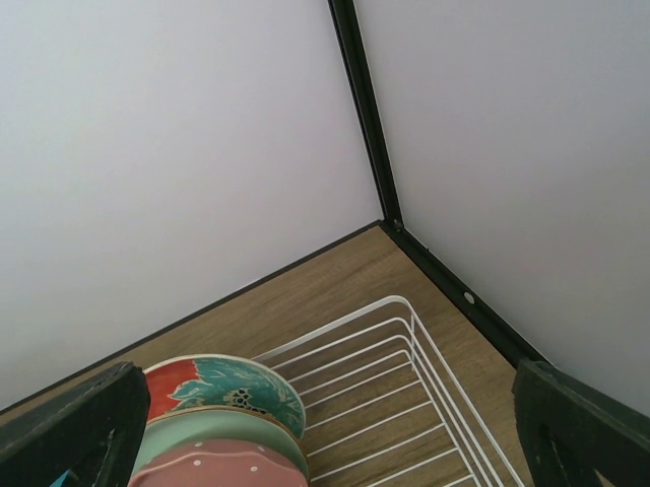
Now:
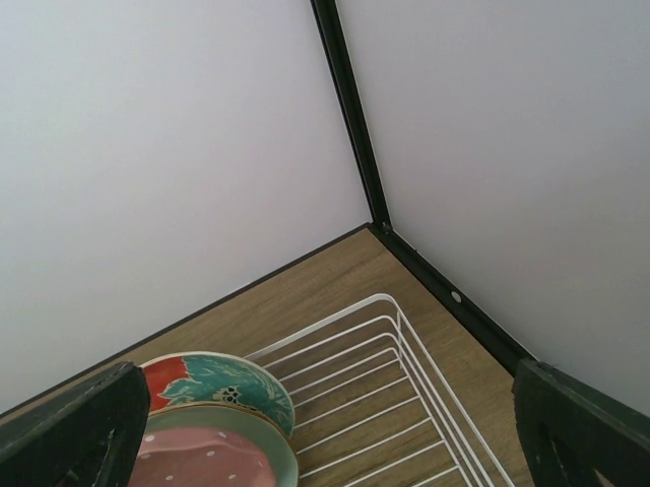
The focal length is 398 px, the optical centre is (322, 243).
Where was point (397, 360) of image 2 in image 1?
[409, 363]
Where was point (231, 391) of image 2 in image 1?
[241, 393]
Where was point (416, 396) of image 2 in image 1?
[429, 400]
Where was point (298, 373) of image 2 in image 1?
[308, 374]
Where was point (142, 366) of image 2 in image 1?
[150, 368]
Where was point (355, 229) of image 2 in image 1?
[366, 227]
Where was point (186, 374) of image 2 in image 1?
[196, 376]
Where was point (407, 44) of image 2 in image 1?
[427, 38]
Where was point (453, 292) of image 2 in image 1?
[466, 293]
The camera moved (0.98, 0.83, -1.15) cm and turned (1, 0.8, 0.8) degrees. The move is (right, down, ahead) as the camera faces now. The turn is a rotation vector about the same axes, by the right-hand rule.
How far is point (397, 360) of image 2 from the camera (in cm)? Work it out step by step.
Match in image 1: (409, 363)
Lens distortion: small
Without the rotation = (409, 363) rotated by (-1, -0.8, -0.8) degrees = (405, 369)
Parallax in y = 369 - 360 = 9 px, too small to triangulate
Depth: about 55.8 cm
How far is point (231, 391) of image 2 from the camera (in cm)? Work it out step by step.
Match in image 1: (241, 393)
Lens distortion: small
Without the rotation = (241, 393) rotated by (-1, -0.8, -0.8) degrees = (237, 403)
Parallax in y = 403 - 391 = 12 px
Pixels from centre = 403 - 243 = 160 px
Depth = (focal length * move down - pixels from centre * move ahead) / parallax = (398 * 0.83 - 160 * (-1.15)) / 12 = (330.34 - (-184)) / 12 = 514.34 / 12 = 42.9 cm
